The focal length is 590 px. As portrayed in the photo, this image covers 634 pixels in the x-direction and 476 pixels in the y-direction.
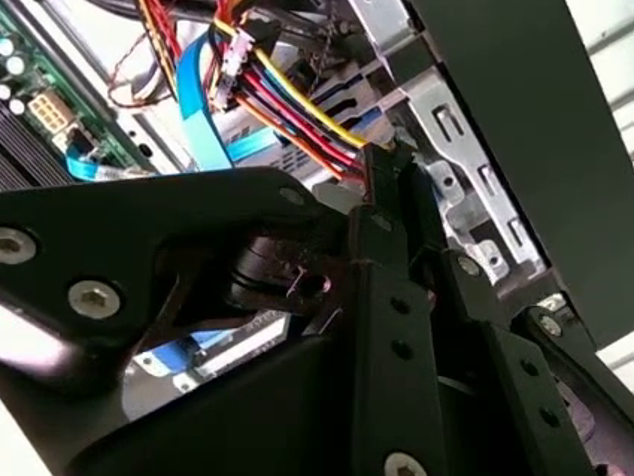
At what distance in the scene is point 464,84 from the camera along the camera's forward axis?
0.536ft

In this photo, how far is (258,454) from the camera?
7.0 cm

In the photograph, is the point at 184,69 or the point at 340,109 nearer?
the point at 184,69

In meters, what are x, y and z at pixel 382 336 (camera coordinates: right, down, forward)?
(0.009, 0.014, 0.084)

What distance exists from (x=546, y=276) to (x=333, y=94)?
0.427ft

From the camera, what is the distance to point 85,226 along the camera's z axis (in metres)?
0.085

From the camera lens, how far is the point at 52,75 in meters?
0.309

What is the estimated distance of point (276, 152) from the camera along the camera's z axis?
10.22 inches

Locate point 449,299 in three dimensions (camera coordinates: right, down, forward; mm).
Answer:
(26, 12, 113)

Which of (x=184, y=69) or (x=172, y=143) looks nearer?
(x=184, y=69)

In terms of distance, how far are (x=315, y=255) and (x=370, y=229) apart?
0.039 feet

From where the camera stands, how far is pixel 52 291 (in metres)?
0.074

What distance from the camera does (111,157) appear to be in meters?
0.331

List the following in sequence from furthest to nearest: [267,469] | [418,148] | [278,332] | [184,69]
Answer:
[278,332]
[418,148]
[184,69]
[267,469]

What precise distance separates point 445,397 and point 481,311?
27mm

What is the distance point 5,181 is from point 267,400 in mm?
306

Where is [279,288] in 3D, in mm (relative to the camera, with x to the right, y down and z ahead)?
(-7, 10, 114)

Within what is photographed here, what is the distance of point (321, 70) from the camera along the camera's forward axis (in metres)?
0.290

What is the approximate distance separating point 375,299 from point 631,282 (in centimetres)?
14.6

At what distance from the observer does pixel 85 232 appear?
0.275ft

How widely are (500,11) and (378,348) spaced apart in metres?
0.112

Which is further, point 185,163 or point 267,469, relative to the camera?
point 185,163

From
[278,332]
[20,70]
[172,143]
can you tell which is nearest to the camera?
[278,332]
